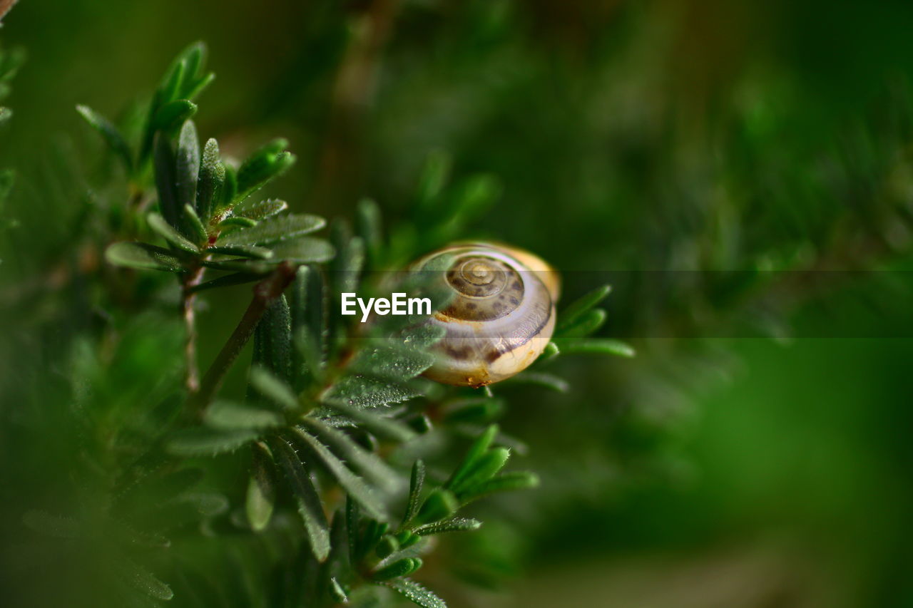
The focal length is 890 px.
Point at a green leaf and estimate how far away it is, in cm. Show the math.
Location: (308, 326)
Opposite edges: (302, 389), (308, 266)
Size in the image = √((308 − 302)² + (389 − 266)²) = 123 px
Physical size ≈ 1.1 cm
Depth = focal length × physical size / size in the image = 890 × 1.1 / 123 = 8.0 cm
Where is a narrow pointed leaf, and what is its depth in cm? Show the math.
Location: (305, 498)
Opposite edges: (281, 439), (326, 558)
Size in the image = √((326 − 281)² + (558 − 439)²) = 127 px
Physical size ≈ 1.1 cm
Depth = focal length × physical size / size in the image = 890 × 1.1 / 127 = 7.7 cm
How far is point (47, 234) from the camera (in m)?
0.10
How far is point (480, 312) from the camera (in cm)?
8.9
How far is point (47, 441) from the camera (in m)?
0.08
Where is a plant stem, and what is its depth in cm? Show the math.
Location: (241, 335)
Opposite edges: (190, 412), (287, 262)
Size in the image = √((287 − 190)² + (412 − 262)²) = 179 px
Physical size ≈ 1.6 cm
Depth = focal length × physical size / size in the image = 890 × 1.6 / 179 = 8.0 cm
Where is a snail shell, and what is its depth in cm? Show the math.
Location: (491, 312)
Opposite edges: (468, 385), (513, 249)
Size in the image = √((513 − 468)² + (385 − 249)²) = 143 px
Physical size ≈ 1.4 cm
Depth = focal length × physical size / size in the image = 890 × 1.4 / 143 = 8.7 cm
